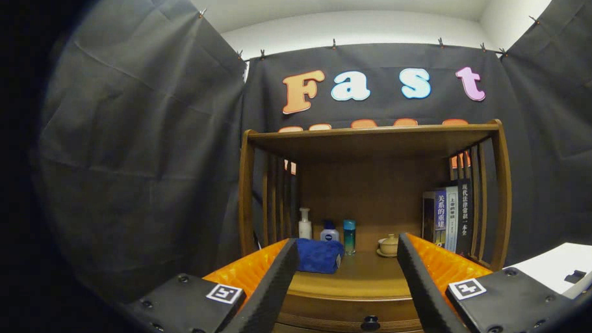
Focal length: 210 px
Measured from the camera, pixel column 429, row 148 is 19 inches away.
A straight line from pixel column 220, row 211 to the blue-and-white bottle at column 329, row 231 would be 29 inches long.
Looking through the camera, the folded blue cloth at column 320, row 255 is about 21 inches away.
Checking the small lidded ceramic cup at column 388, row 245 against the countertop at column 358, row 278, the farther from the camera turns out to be the small lidded ceramic cup.
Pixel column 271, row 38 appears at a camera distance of 78 inches.
